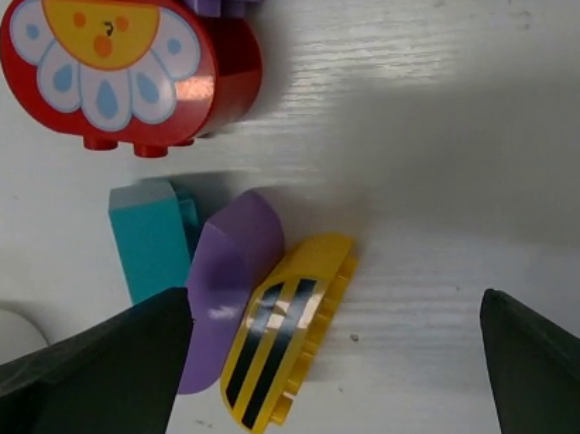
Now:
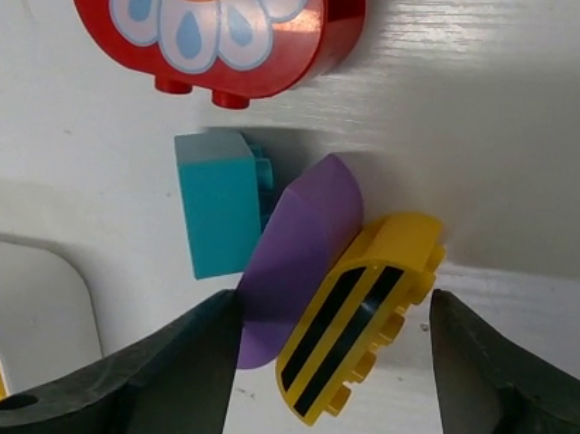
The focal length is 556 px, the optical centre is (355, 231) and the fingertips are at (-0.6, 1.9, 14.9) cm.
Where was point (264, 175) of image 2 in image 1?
[188, 214]
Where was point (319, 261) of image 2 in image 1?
[244, 283]
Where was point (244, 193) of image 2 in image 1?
[171, 231]
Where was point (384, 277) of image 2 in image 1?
[300, 289]
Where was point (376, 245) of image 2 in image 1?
[293, 264]
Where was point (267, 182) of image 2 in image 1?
[191, 220]
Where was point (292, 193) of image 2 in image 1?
[212, 225]
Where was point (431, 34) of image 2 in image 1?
[319, 78]
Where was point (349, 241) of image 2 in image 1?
[272, 265]
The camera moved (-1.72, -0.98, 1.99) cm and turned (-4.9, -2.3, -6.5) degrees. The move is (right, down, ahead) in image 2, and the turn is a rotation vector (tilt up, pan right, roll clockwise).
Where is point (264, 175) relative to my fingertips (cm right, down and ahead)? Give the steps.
Match in image 1: (188, 214)
Lens distortion: small
With the camera's turn undone = (188, 214) rotated by (4.9, 2.3, 6.5) degrees = (217, 149)
Parallax in x = 217 - 264 = -47 px
Pixels from centre = 217 - 355 = -138 px
Depth = (focal length * move right - pixels from centre * move ahead) / parallax = (556 * (-1.72) - (-138) * 1.99) / (-47) = (-956.32 - (-274.62)) / (-47) = -681.7 / (-47) = 14.5 cm
Right of the camera = (x - centre x) * depth / focal length = (264 - 355) * 14.5 / 556 = -2.4 cm
Down from the camera = (y - centre y) * depth / focal length = (175 - 231) * 14.5 / 556 = -1.5 cm
From the fingertips = (right, down, depth) - fingertips = (-2.4, -1.5, 14.5) - (-0.6, 1.9, 14.9) = (-1.8, -3.4, -0.4) cm
Between the fingers? no
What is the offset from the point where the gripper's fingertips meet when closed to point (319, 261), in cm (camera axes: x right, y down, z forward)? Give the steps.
Match in image 1: (244, 283)
Lens distortion: small
With the camera's turn undone = (244, 283) rotated by (4.9, 2.3, 6.5) degrees = (265, 224)
Parallax in x = 265 - 319 = -54 px
Pixels from centre = 265 - 355 = -90 px
Depth = (focal length * move right - pixels from centre * move ahead) / parallax = (556 * (-1.72) - (-90) * 1.99) / (-54) = (-956.32 - (-179.1)) / (-54) = -777.22 / (-54) = 14.4 cm
Right of the camera = (x - centre x) * depth / focal length = (319 - 355) * 14.4 / 556 = -0.9 cm
Down from the camera = (y - centre y) * depth / focal length = (261 - 231) * 14.4 / 556 = 0.8 cm
From the fingertips = (right, down, depth) - fingertips = (-0.9, 0.8, 14.4) - (-0.6, 1.9, 14.9) = (-0.3, -1.1, -0.5) cm
Between the fingers? maybe
